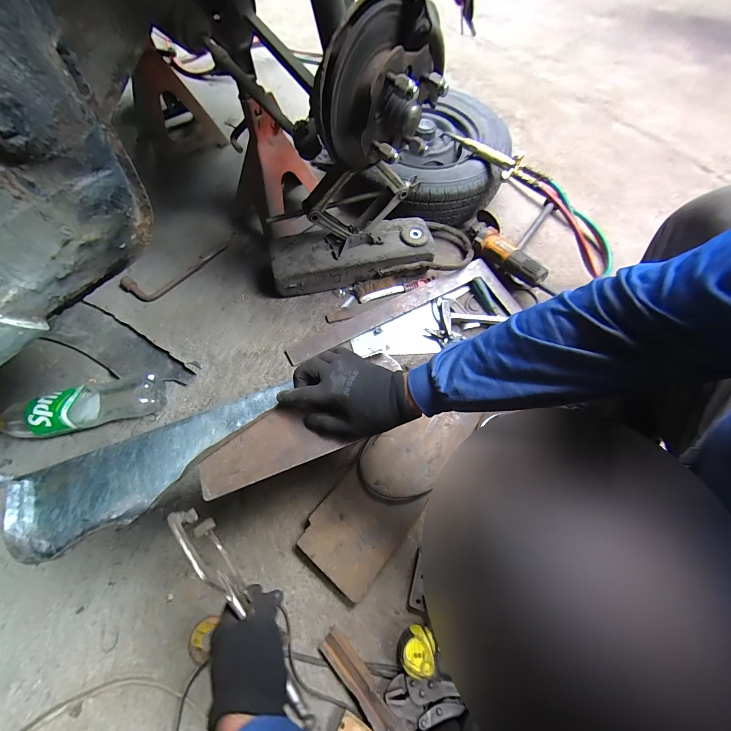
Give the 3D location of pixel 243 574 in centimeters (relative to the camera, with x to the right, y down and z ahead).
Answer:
(-23.2, 39.7, 58.9)

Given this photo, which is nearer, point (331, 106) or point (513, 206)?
point (331, 106)

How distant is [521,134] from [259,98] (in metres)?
1.292

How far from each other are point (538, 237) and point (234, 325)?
3.227ft

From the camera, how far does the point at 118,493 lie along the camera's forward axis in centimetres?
41.1

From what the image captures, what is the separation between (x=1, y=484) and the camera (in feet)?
2.105

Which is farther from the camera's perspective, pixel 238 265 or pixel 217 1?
pixel 238 265

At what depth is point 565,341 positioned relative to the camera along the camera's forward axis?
30.0 cm

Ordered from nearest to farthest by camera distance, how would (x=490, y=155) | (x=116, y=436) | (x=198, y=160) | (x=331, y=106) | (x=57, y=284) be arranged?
(x=57, y=284), (x=331, y=106), (x=116, y=436), (x=490, y=155), (x=198, y=160)

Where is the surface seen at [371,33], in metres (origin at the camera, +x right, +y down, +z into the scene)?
(0.009, -0.450, 0.420)

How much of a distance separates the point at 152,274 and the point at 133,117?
64.1 cm

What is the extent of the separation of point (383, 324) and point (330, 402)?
453mm

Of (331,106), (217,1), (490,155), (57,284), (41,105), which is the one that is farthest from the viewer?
(490,155)

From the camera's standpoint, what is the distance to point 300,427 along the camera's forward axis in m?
0.453

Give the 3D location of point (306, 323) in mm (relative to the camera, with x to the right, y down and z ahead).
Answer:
(-157, -112, 823)

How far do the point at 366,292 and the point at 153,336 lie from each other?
55.4 centimetres

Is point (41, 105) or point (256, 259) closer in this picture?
point (41, 105)

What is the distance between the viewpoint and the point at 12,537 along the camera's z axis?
0.383 meters

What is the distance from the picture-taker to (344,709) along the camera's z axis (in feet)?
1.700

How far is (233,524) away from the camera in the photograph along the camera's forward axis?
2.024 feet

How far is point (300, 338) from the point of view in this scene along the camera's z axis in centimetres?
80.2

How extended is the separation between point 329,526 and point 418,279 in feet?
2.182

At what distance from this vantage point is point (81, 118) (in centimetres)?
23.3
